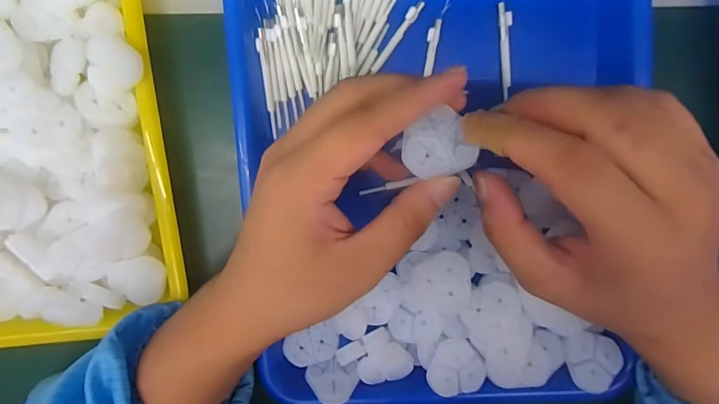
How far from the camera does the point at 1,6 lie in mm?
257

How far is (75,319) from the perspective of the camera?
289mm

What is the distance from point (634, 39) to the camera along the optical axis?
266mm

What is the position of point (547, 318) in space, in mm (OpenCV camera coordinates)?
(122, 76, 301)

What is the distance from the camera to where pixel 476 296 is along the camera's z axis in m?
0.289

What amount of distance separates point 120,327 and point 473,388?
0.219 meters

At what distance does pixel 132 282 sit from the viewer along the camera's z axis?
11.18 inches

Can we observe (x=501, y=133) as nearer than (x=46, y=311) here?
Yes

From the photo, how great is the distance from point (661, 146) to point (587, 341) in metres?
0.164

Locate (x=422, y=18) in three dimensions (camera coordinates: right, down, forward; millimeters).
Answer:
(39, -116, 278)

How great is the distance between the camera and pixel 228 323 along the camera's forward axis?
22.3cm

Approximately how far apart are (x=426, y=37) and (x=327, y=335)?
0.210 meters

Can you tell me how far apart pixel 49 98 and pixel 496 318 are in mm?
304

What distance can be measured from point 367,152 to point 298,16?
130mm

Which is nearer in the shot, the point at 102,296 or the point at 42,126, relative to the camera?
the point at 42,126

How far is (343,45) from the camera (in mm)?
275

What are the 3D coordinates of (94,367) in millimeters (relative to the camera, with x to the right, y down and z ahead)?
(-145, 90, 237)

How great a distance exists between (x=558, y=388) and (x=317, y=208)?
0.691ft

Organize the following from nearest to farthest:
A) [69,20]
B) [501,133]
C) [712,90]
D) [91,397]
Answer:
[501,133], [91,397], [69,20], [712,90]

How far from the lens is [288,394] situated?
297mm

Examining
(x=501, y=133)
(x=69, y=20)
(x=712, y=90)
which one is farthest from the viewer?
(x=712, y=90)

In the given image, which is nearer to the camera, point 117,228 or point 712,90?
point 117,228

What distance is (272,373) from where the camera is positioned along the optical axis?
0.981 feet
